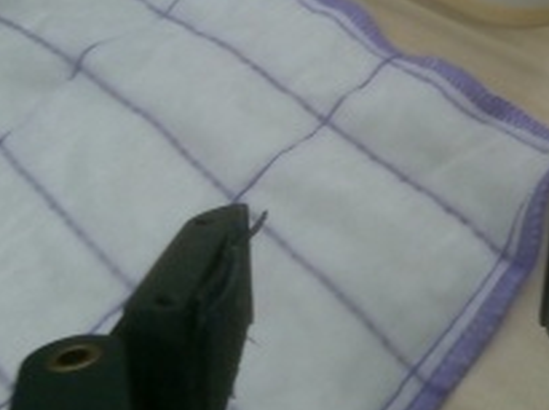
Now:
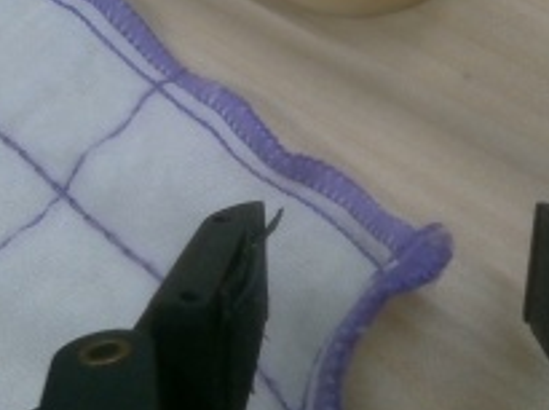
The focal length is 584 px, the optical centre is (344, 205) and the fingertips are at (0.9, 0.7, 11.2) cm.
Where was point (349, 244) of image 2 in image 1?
[533, 150]
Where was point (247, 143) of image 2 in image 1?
[461, 89]
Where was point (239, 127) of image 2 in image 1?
[455, 80]
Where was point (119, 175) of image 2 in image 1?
[367, 110]
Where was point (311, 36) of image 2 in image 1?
[492, 34]
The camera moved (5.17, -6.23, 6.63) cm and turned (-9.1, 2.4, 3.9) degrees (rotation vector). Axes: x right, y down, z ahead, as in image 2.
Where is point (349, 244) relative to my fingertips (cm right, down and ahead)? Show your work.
Match in image 1: (533, 150)
Lens distortion: small
With the camera's turn undone = (533, 150) rotated by (9.1, -2.4, -3.9) degrees = (504, 43)
Shift in y = 43 - 244 = -201 px
Pixels from centre = 43 - 205 = -162 px
Depth = (focal length * move down - pixels from centre * move ahead) / shift = (584 * (-6.23) - (-162) * 6.63) / (-201) = (-3638.32 - (-1074.06)) / (-201) = -2564.26 / (-201) = 12.8 cm
Right of the camera = (x - centre x) * depth / focal length = (349 - 344) * 12.8 / 584 = 0.1 cm
Down from the camera = (y - centre y) * depth / focal length = (244 - 205) * 12.8 / 584 = 0.9 cm
From the fingertips = (right, down, depth) - fingertips = (0.1, 0.9, 12.8) - (0.9, 0.7, 11.2) = (-0.8, 0.2, 1.6) cm
Would the fingertips close on that exact spot? maybe
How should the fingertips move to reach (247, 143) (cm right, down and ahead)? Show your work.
Match in image 1: (461, 89)
Lens distortion: small
With the camera's turn undone = (461, 89) rotated by (9.1, -2.4, -3.9) degrees = (429, -17)
Shift in x = 429 - 247 = 182 px
Pixels from centre = 429 - 344 = 85 px
Depth = (focal length * move right - pixels from centre * move ahead) / shift = (584 * 5.17 - 85 * 6.63) / 182 = (3019.28 - 563.55) / 182 = 2455.73 / 182 = 13.5 cm
Right of the camera = (x - centre x) * depth / focal length = (247 - 344) * 13.5 / 584 = -2.2 cm
Down from the camera = (y - centre y) * depth / focal length = (143 - 205) * 13.5 / 584 = -1.4 cm
From the fingertips = (right, down, depth) - fingertips = (-2.2, -1.4, 13.5) - (0.9, 0.7, 11.2) = (-3.1, -2.1, 2.3) cm
Would the fingertips close on that exact spot? no
